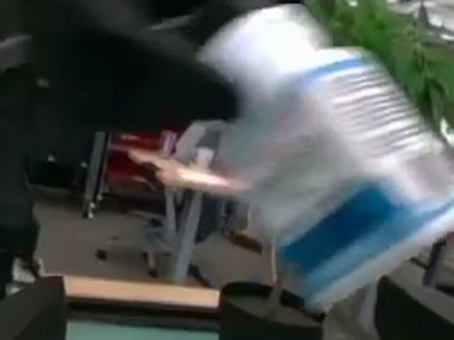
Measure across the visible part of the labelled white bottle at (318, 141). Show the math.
Real size ≈ 5.4 cm
Endpoints: (244, 191), (397, 89)
Size in pixels = √((397 - 244)² + (191 - 89)²) = 184 px
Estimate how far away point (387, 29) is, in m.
0.49
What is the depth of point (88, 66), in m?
0.20
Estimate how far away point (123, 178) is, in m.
3.86
